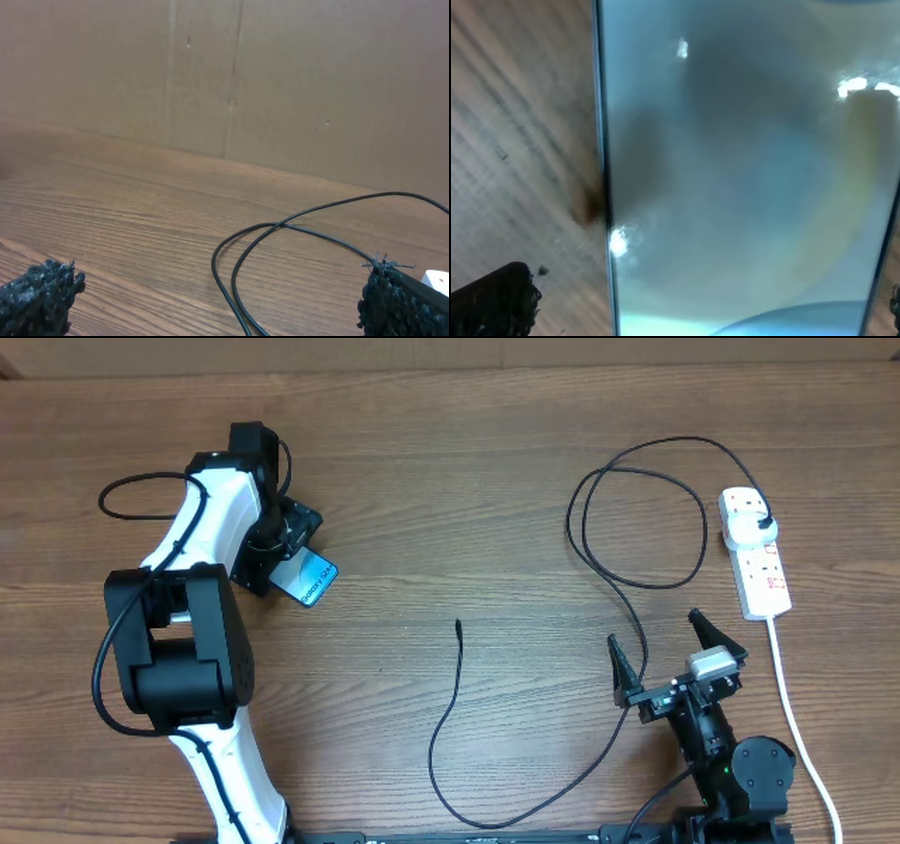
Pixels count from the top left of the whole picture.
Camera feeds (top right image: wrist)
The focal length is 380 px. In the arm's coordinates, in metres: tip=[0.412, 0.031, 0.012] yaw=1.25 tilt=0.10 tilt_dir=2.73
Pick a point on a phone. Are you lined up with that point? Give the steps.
Phone: pixel (756, 114)
Spot straight below the gripper: (719, 263)
Gap right in the picture ≈ 0.008 m
Gap up in the picture ≈ 0.042 m
Picture right, in the arm's axes = (cos(yaw), sin(yaw)) = (cos(1.25), sin(1.25)) = (0.315, 0.949)
Picture up, in the arm's axes = (-sin(yaw), cos(yaw)) = (-0.949, 0.315)
Move = gap right × picture right + gap up × picture up = 0.008 × (0.315, 0.949) + 0.042 × (-0.949, 0.315) = (-0.037, 0.021) m
Goal = tip + move = (0.412, 0.031) + (-0.037, 0.021) = (0.375, 0.052) m
Distance to move = √((-0.037)² + 0.021²) = 0.043 m
Lined up (within 0.02 m)? 0.043 ≥ 0.02, so no
